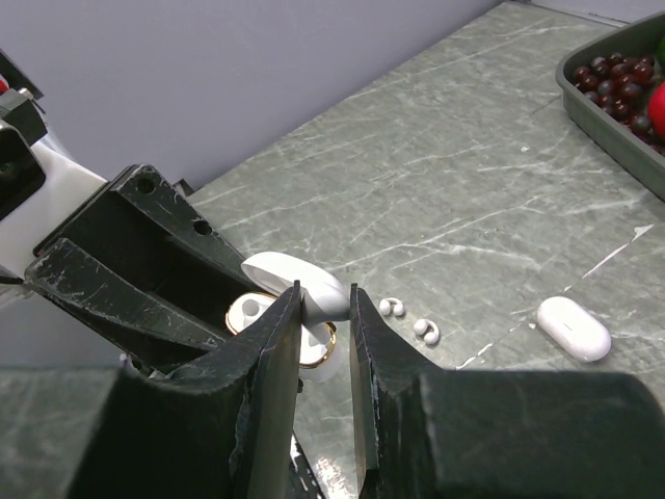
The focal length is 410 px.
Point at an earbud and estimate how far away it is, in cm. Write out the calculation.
Location: (423, 324)
Edges: (417, 321), (438, 340)
Size in the image = √((438 − 417)² + (340 − 321)²) = 28 px
Real size ≈ 2.8 cm
Distance = focal length × real size / size in the image = 410 × 2.8 / 28 = 41.0 cm
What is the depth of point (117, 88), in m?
0.598
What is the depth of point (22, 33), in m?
0.514
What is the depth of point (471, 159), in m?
0.561
